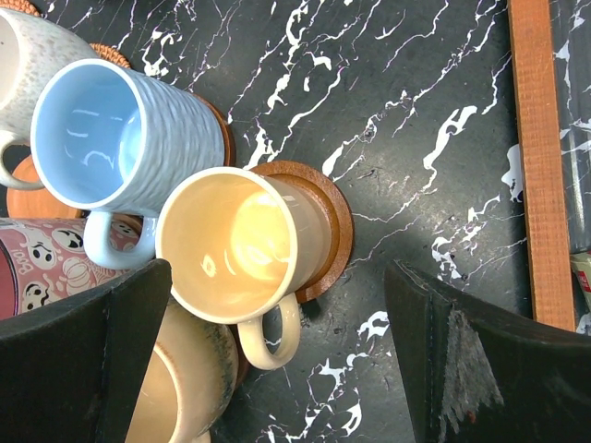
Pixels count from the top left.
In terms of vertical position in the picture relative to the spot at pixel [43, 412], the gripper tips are further up.
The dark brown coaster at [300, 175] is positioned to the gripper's right.
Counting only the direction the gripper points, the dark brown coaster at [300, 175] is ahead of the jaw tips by 0.12 m.
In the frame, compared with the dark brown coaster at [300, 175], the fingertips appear lower.
